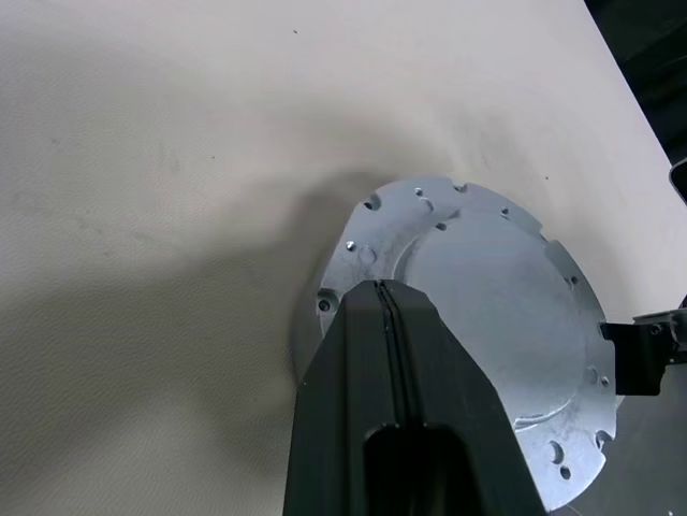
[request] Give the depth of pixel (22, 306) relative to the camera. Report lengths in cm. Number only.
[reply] 9.0
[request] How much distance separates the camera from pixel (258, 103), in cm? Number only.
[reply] 14.5
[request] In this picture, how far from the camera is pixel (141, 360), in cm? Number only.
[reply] 10.0
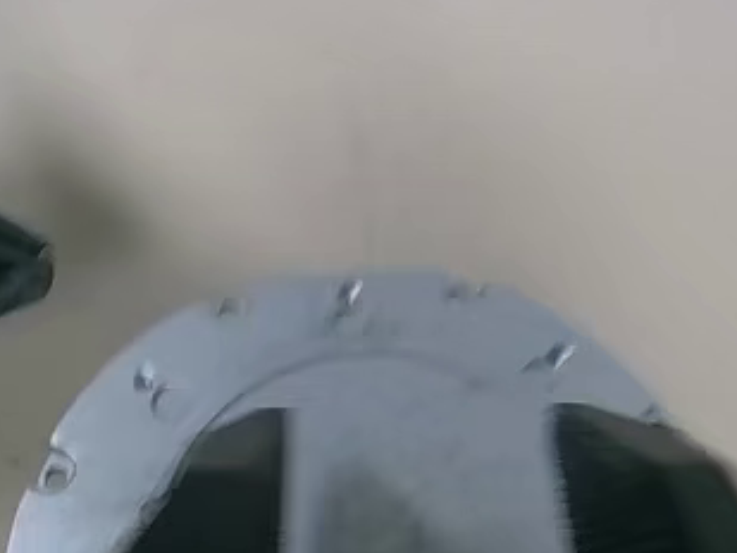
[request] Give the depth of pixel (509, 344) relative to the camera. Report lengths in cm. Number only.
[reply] 12.5
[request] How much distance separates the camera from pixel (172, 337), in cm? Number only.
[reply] 12.6
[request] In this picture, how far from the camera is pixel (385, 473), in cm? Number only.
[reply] 11.2
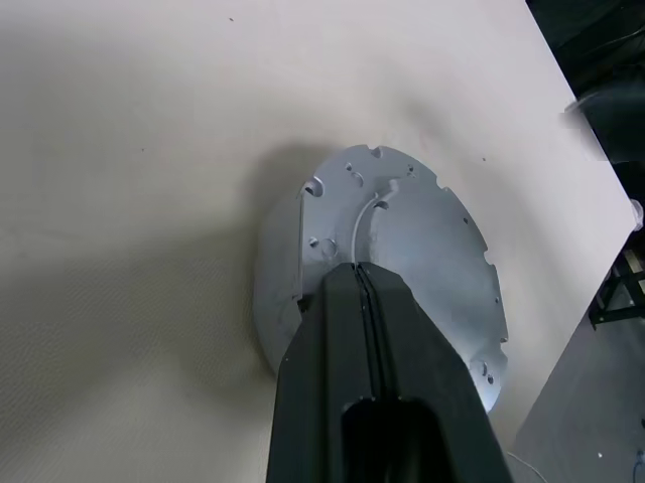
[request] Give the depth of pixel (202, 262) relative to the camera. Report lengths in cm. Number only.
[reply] 12.2
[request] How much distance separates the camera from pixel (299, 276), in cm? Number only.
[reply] 9.8
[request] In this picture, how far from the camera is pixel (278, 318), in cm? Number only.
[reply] 10.8
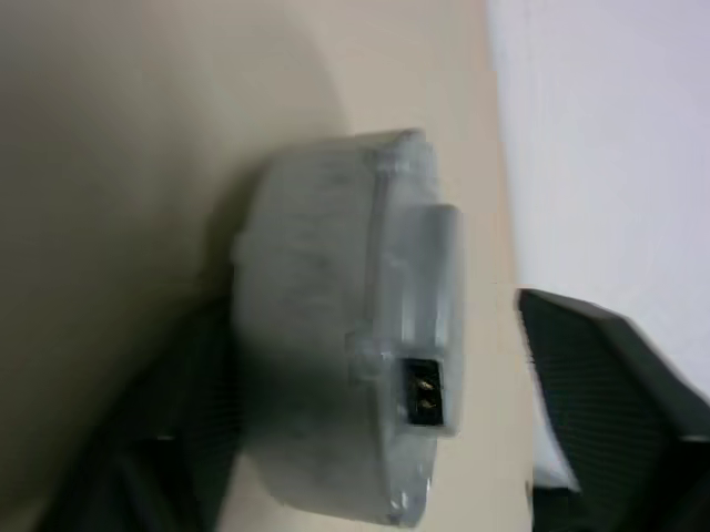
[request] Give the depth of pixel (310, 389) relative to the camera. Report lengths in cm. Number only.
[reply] 7.6
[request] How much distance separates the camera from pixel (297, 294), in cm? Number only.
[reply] 7.6
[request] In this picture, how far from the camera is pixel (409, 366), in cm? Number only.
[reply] 7.5
